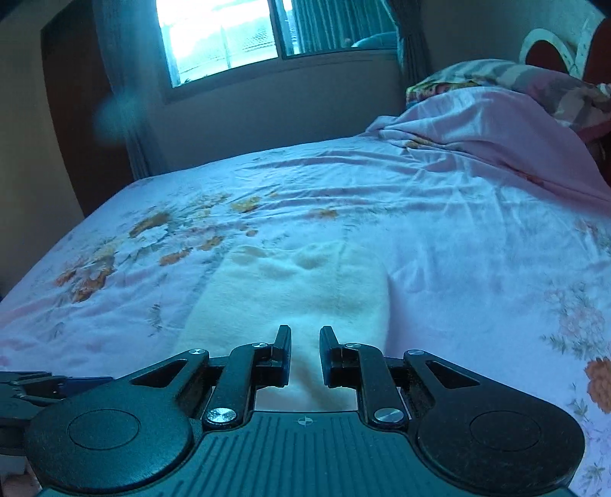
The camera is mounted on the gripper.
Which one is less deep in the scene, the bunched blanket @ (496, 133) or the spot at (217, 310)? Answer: the spot at (217, 310)
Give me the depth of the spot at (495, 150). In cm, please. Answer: 49 cm
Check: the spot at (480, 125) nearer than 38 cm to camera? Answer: no
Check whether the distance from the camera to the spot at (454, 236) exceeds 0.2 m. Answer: yes
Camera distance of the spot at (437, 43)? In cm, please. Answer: 122 cm
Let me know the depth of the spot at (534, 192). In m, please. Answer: 0.42 m
